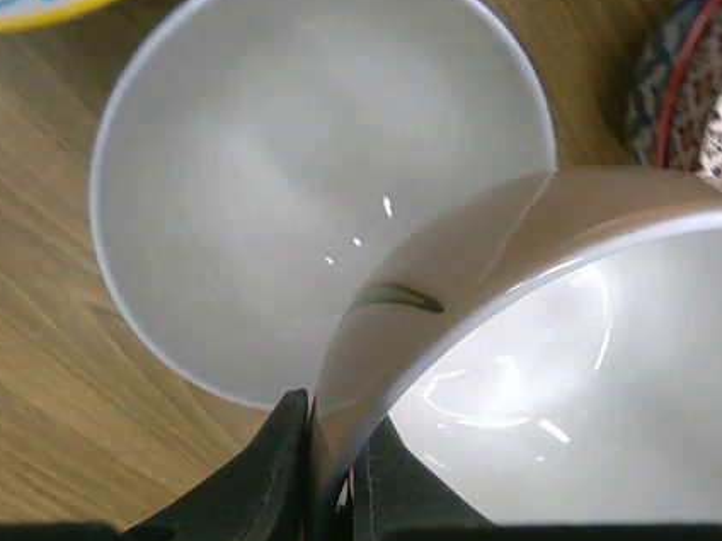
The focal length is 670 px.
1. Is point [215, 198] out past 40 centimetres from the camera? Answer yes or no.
no
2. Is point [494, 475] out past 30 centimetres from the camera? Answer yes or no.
no
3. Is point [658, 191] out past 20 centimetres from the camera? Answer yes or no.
no
